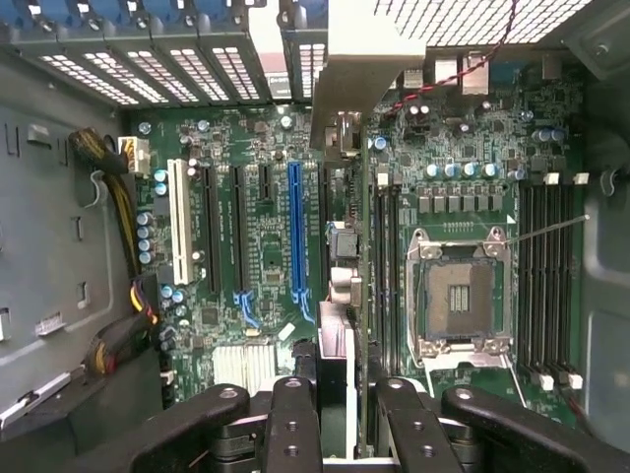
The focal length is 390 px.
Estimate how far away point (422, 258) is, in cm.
27.6
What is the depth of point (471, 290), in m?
0.279
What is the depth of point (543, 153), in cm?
27.4
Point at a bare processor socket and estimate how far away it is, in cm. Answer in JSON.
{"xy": [461, 295], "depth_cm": 28.1}
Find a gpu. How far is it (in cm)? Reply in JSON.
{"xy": [337, 354], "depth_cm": 12.3}
